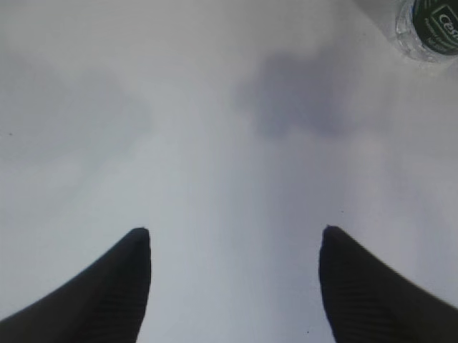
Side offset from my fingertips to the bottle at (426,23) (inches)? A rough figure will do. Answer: 5 in right.
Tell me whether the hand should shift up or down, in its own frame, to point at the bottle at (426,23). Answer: Up.
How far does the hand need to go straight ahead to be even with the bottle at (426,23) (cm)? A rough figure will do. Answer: 17 cm.
